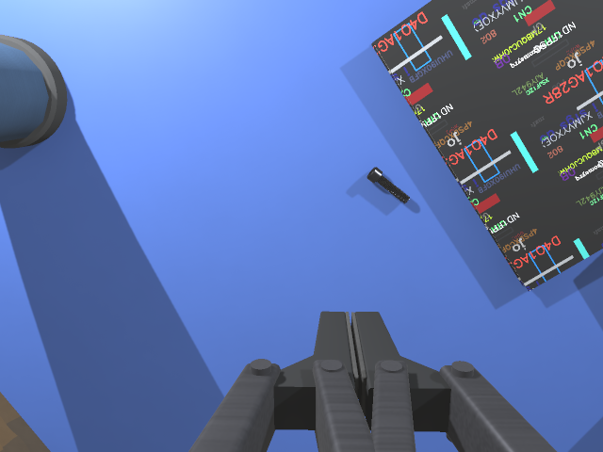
Q1. In this photo, does the book at (545, 121) lie less than 20 cm from the point the shot was taken from? (Y/N)
A1. N

Q2. In this picture, how far from the camera is the bolt at (387, 185)? Use centimeters. No need to be exact.
A2. 43 cm

Q3. Report the depth value at the spot at pixel (291, 37). Use centimeters. No need to be exact.
A3. 42 cm

Q4. How far is it from the spot at pixel (114, 436) over to the bolt at (387, 185)? Use centimeters. No need to be exact.
A4. 36 cm

